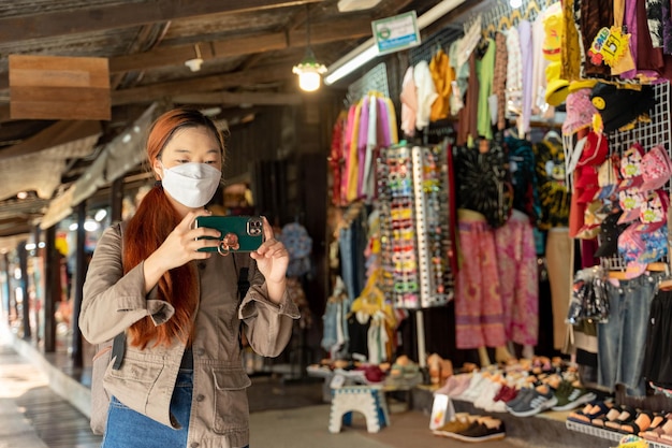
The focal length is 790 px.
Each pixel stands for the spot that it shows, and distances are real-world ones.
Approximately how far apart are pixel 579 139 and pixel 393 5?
253cm

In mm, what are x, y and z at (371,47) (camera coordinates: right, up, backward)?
(308, 1505, -6781)

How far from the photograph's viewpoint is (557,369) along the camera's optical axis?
6.00 m

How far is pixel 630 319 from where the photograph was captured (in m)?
4.61

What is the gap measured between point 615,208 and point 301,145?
5491 millimetres

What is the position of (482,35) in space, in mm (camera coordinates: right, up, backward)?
(1126, 1444, -6094)

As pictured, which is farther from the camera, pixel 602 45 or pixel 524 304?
pixel 524 304

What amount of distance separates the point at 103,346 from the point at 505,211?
526 cm

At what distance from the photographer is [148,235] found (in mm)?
1725

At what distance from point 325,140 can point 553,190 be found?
139 inches

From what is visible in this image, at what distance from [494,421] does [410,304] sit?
1.26 m

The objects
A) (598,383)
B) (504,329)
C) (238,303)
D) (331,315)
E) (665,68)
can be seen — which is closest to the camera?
(238,303)

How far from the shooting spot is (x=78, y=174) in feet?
42.6

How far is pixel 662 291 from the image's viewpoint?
418cm

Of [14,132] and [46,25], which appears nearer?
[46,25]

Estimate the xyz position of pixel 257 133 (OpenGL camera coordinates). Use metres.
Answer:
(-1.11, 1.27, -11.18)

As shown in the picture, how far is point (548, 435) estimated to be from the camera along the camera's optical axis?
5.10 meters

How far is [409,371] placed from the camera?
675 cm

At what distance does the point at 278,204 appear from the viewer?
32.4ft

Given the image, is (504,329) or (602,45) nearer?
(602,45)

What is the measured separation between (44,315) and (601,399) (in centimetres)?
1129

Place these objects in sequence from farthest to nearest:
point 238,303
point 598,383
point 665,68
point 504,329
point 504,329, point 598,383, point 665,68, point 238,303

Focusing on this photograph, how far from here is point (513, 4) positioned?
5652 mm
